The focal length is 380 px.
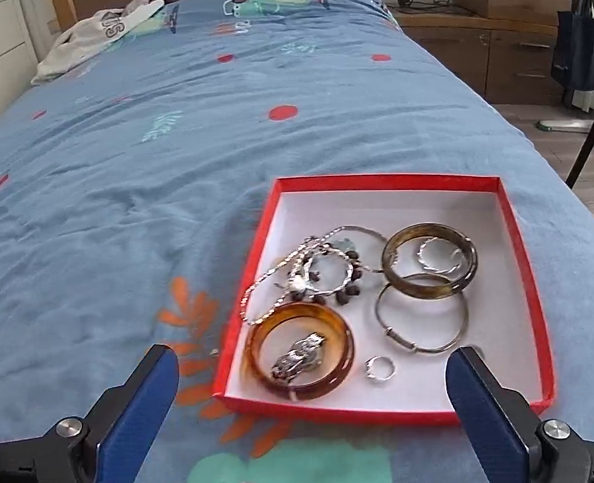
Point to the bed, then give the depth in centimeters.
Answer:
(107, 197), 43.3 centimeters

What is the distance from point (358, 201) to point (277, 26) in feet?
2.960

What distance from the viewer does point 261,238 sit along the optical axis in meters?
0.306

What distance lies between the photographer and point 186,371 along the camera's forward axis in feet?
0.844

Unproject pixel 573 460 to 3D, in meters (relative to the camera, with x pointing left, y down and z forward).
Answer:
(-0.056, 0.045, 0.052)

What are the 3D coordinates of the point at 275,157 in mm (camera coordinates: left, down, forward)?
(26, -98, 437)

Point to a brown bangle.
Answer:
(430, 261)

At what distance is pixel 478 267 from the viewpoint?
0.278 metres

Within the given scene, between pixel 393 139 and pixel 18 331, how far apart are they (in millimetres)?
468

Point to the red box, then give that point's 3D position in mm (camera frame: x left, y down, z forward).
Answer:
[390,187], at (-83, -48, 328)

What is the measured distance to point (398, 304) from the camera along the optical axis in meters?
0.273

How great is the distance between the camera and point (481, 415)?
8.0 cm

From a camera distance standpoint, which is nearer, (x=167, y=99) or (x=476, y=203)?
(x=476, y=203)

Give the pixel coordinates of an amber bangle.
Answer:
(301, 351)

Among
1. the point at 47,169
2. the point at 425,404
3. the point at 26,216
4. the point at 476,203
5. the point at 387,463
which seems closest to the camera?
the point at 387,463

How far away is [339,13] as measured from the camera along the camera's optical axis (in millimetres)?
1085

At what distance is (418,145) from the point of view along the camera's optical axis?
413 mm

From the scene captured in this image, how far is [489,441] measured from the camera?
0.074m

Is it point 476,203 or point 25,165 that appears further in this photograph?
point 25,165

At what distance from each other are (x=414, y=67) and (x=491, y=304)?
0.555 metres

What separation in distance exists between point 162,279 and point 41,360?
0.143 metres
